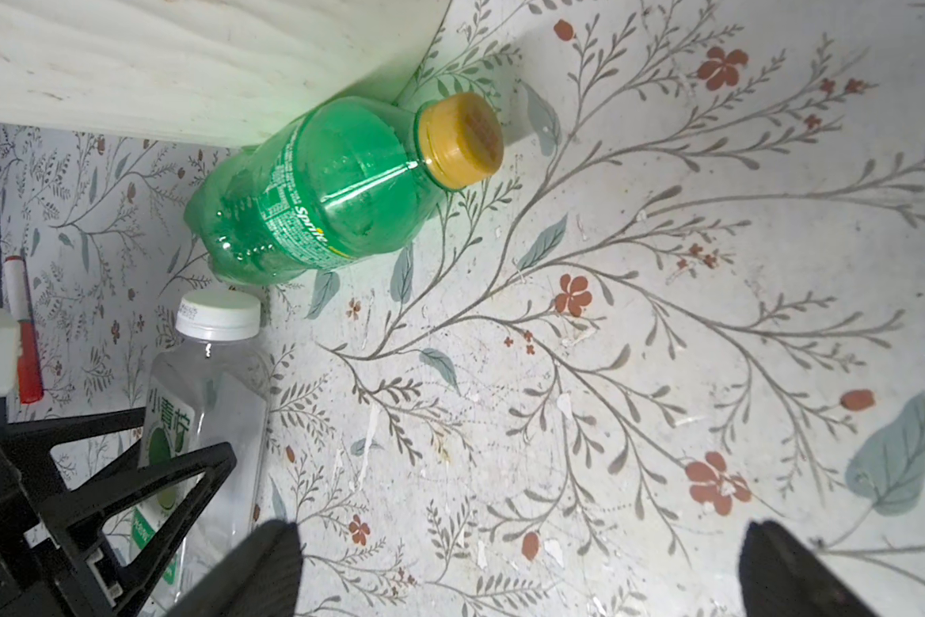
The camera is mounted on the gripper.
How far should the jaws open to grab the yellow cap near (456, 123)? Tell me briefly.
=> About 3.0cm across.
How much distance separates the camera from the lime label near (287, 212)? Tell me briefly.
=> Depth: 20.5cm.
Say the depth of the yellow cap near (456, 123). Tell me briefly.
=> Depth: 18.2cm.
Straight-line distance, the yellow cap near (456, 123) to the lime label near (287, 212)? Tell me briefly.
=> 7.6cm or so.
